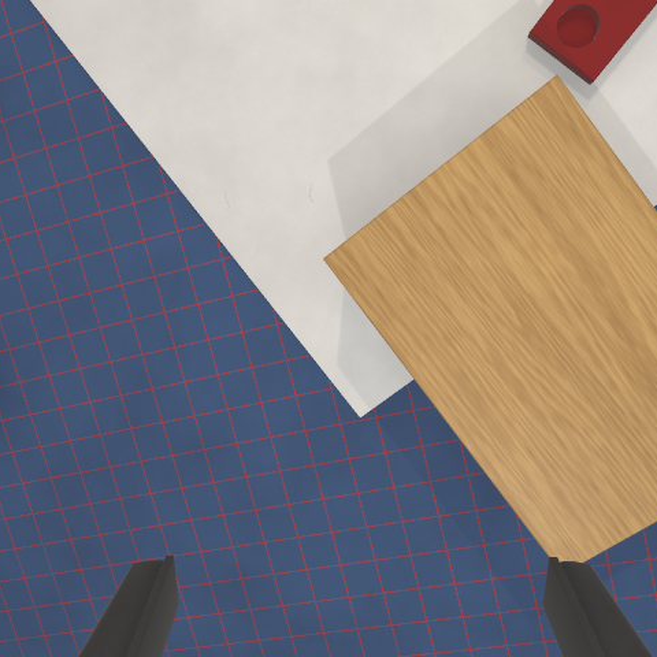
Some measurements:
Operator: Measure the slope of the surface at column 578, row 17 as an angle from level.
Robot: 1 degree
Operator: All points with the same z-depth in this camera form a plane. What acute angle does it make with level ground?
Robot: 15 degrees
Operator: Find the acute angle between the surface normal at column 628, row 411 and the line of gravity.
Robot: 0 degrees
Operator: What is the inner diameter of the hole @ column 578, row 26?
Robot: 2 centimeters
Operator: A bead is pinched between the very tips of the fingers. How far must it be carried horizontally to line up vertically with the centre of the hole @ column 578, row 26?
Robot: 17 centimeters
